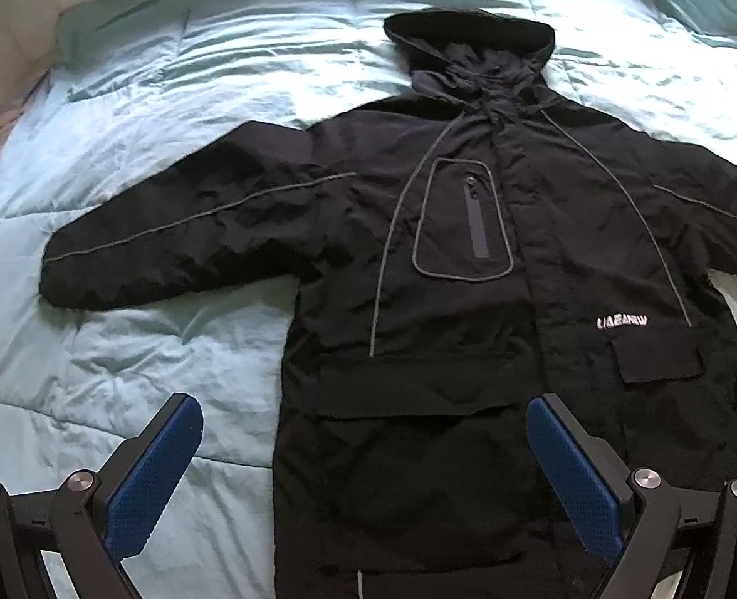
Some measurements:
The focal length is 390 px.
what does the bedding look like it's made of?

It looks like soft quilted fabric.

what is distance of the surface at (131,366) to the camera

37 cm

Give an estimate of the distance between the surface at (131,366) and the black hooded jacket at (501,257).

42 cm

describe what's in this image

A black hooded jacket with grey piping is laid out on a light blue-green quilted cover, with two blue-padded gripper fingers in the foreground.

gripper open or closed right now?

It's open, with a wide gap between the two fingers.

